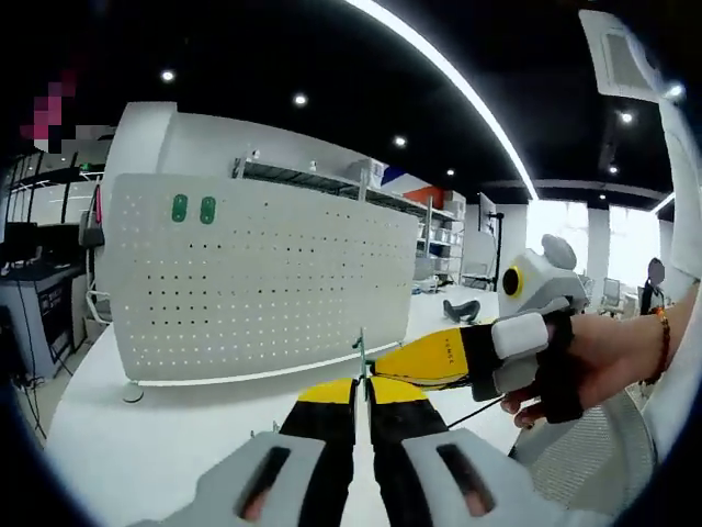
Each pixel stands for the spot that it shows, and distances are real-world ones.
distance from the point at 530,303 to the point at 470,201? Use a full sentence.
Measured point to point, the point at 530,303 and the point at 470,201 are 6.13 m apart.
Report the depth value at the point at 225,170. Use a full sentence.
Relative to the camera, the point at 225,170 sits at a depth of 2.25 m.
Looking at this photo, what's the depth of the point at 385,288? Use a full sentence.
The estimated depth of the point at 385,288 from the camera is 0.59 m.
distance camera the point at 217,115
Use a full sentence.
Looking through the camera, the point at 217,115 is about 2.04 m away.
In terms of distance from the camera, by what margin does the point at 456,268 exceed the point at 251,233? Use a full sentence.
Along the optical axis, the point at 456,268 is offset behind the point at 251,233 by 4.50 m.
Need to know the nearer one: the point at 470,201 or the point at 530,303. Use a full sentence.
Looking at the point at 470,201 and the point at 530,303, the camera sits closer to the point at 530,303.
